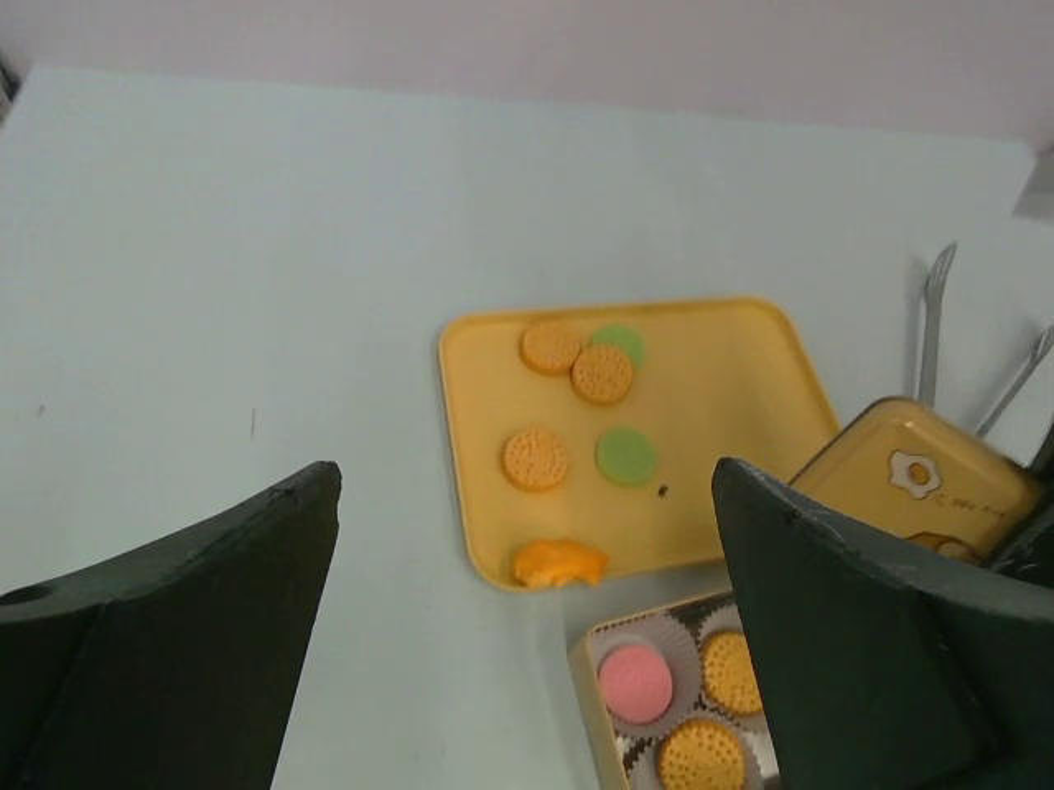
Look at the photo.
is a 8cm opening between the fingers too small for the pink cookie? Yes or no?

No

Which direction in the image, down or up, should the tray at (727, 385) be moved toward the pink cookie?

down

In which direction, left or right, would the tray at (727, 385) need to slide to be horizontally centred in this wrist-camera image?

left

